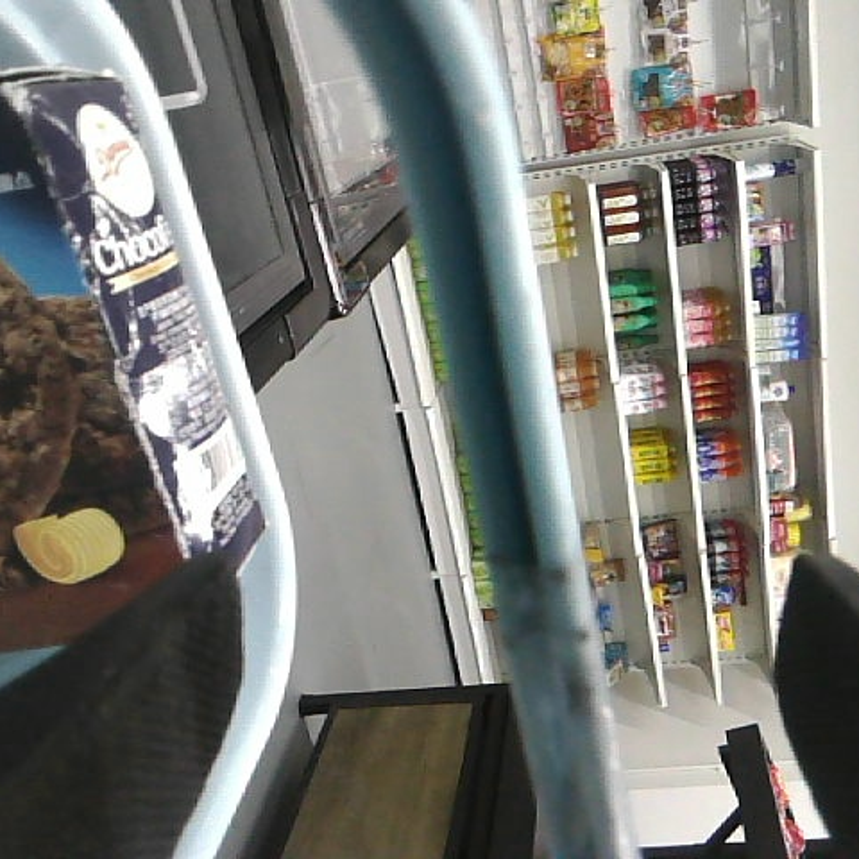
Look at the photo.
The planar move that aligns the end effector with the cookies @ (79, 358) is 9.3 cm to the left and 0.8 cm up.
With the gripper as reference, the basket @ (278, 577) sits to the left.
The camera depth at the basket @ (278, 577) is 27.6 cm.
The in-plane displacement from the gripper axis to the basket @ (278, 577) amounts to 7.3 cm to the left and 8.3 cm down.
